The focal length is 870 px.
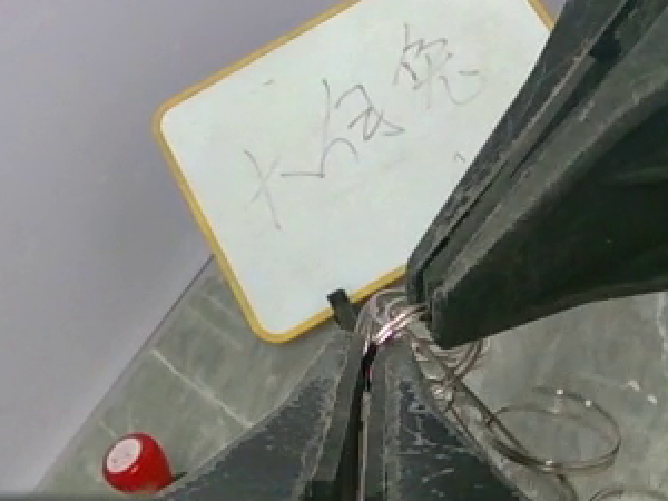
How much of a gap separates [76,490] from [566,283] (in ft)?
1.868

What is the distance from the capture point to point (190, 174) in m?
0.660

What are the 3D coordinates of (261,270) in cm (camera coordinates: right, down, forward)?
(-5.0, 1.4, 62.9)

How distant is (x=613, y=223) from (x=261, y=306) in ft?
1.621

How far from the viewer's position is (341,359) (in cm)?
13.1

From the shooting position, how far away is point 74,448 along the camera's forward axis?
2.209 feet

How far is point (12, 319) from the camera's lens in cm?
66.2

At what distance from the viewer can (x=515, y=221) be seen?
13.1 centimetres

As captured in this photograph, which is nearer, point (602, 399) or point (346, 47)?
point (602, 399)

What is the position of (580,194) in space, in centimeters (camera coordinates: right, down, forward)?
(3.8, -0.9, 13.2)

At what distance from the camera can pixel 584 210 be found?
0.135 m

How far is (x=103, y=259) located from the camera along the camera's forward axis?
715 millimetres

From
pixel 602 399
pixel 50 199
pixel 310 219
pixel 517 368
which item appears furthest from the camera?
pixel 50 199

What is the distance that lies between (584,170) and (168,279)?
25.99 inches

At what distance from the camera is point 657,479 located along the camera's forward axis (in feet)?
1.451

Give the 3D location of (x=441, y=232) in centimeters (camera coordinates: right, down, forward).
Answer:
(1.8, -0.3, 14.2)

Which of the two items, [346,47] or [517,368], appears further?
[346,47]

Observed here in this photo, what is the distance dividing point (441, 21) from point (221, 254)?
0.787 feet

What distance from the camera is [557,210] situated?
13.3 cm

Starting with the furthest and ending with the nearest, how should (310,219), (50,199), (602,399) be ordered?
(50,199) > (310,219) > (602,399)

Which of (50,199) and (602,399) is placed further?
(50,199)

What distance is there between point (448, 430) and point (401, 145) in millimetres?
544

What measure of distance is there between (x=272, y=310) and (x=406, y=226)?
11.1 cm
